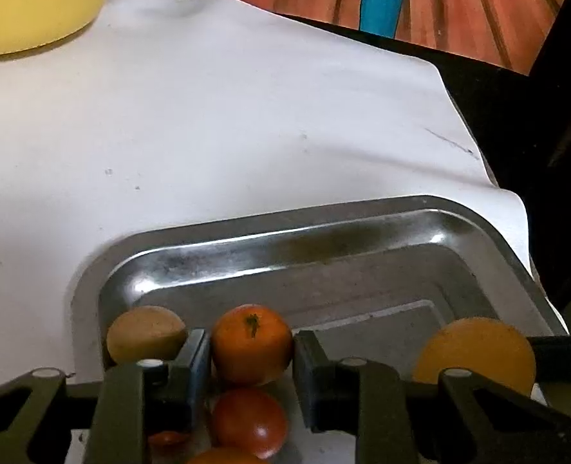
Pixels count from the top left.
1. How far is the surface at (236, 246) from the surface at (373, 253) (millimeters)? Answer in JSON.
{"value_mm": 67}
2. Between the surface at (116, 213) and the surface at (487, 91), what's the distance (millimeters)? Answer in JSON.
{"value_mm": 779}
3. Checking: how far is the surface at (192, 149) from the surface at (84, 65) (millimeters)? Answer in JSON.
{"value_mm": 125}
